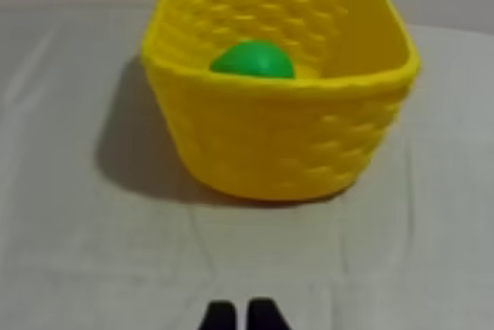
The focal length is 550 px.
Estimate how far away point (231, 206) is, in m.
0.406
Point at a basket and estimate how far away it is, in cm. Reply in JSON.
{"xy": [276, 132], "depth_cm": 34.2}
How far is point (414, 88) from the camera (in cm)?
54.4
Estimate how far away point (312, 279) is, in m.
0.358
